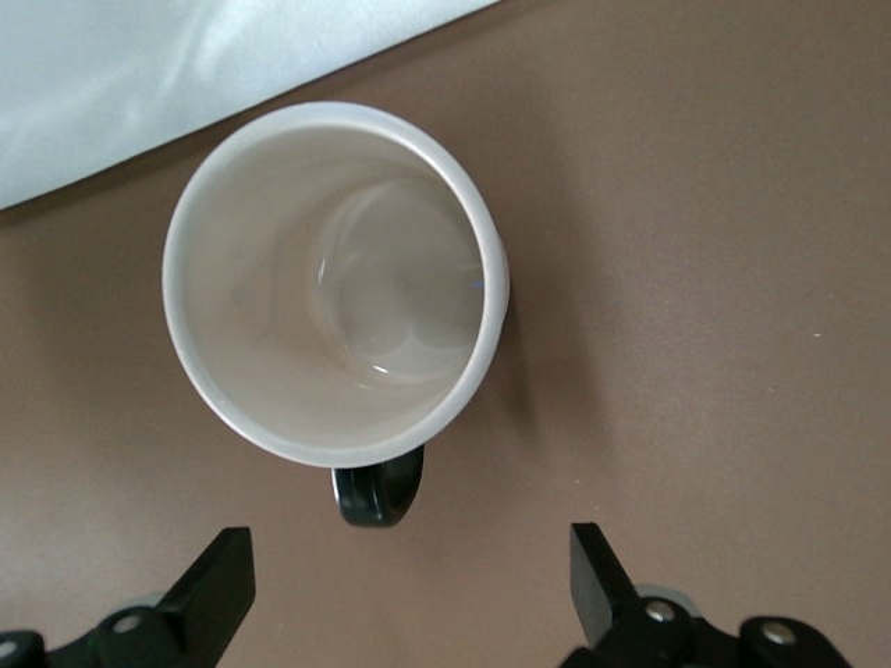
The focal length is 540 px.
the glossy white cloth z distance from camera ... 23.5 centimetres
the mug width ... 9.7 centimetres
